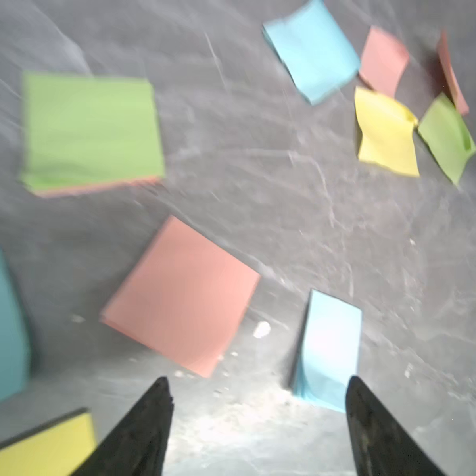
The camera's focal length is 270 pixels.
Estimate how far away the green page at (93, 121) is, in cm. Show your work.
Real span ≈ 7.5 cm
Endpoints: (92, 185), (95, 78)
Apparent span = √((95 − 92)² + (185 − 78)²) = 107 px
Distance from the camera = focal length × real span ÷ apparent span = 270 × 7.5 ÷ 107 = 18.9 cm
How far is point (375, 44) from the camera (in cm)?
30.3
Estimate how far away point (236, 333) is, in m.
0.193
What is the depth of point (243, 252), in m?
0.206
